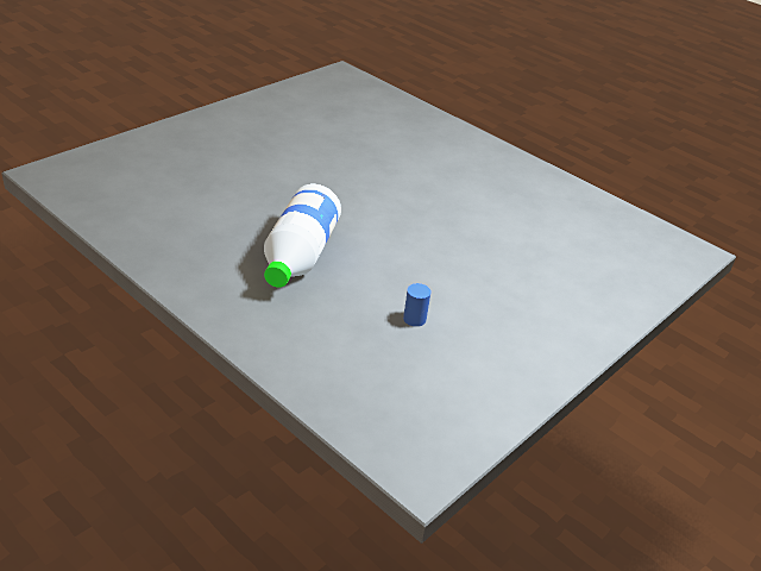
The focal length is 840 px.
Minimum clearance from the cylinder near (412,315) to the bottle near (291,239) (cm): 12.7
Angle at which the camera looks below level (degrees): 38
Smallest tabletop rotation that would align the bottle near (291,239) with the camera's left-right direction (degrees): 76
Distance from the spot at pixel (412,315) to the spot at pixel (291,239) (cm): 17.5
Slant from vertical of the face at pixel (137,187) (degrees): 90
